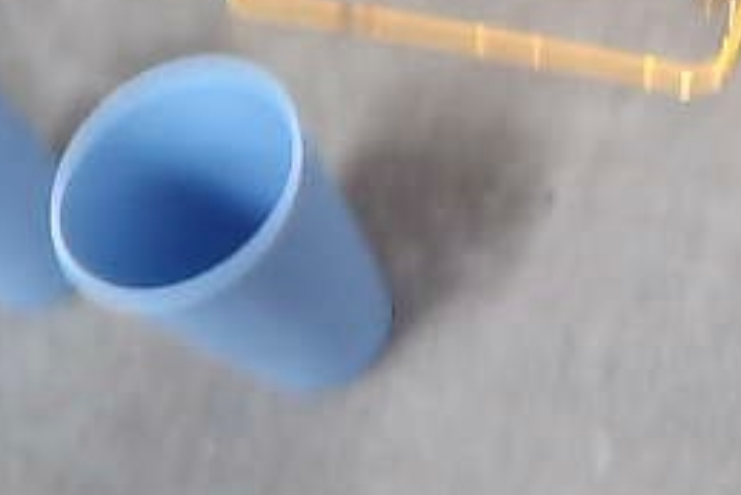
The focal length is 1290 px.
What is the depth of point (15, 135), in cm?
46.5
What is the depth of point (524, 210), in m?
0.464
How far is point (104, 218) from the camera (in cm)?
40.6
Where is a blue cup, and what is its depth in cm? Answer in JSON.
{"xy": [198, 216], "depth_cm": 44.1}
